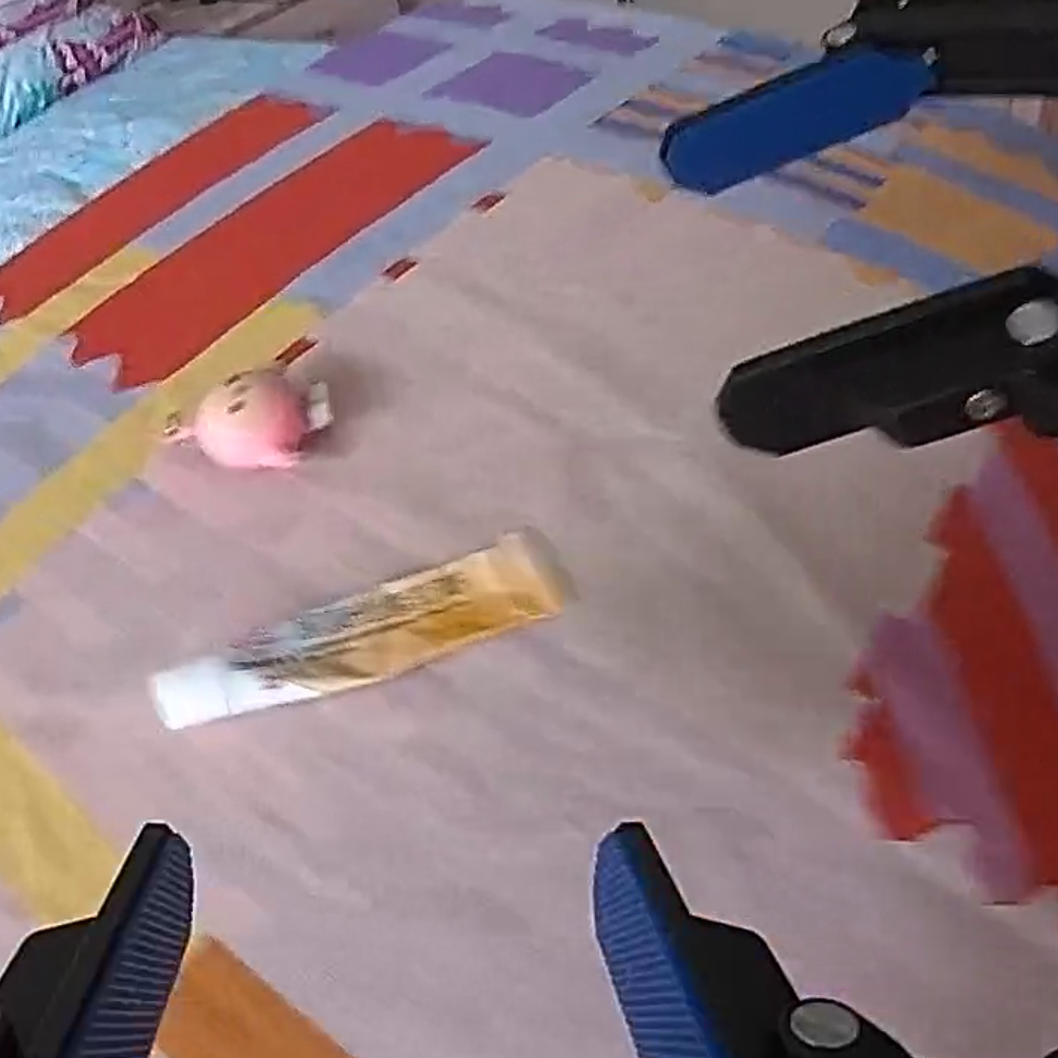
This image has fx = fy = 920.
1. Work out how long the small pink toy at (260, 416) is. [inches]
close to 1.5 in
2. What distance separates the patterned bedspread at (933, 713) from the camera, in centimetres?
The camera is 18.1 cm from the patterned bedspread at (933, 713).
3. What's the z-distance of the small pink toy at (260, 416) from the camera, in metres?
0.236 m, roughly.
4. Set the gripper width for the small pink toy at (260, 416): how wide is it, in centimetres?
2.6 cm wide.
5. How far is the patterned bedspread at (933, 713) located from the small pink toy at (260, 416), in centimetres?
Close to 18.2 cm.
